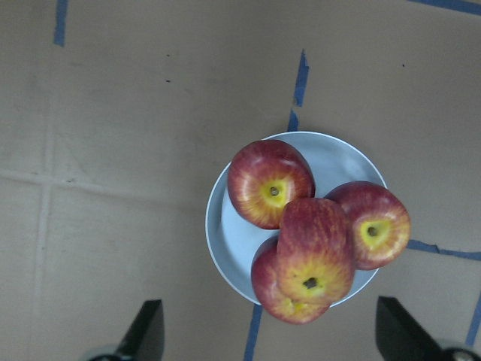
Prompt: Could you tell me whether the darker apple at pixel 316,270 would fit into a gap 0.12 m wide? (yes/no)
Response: Yes

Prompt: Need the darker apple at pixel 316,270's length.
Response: 7.3 cm

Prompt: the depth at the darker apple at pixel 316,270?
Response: 22.7 cm

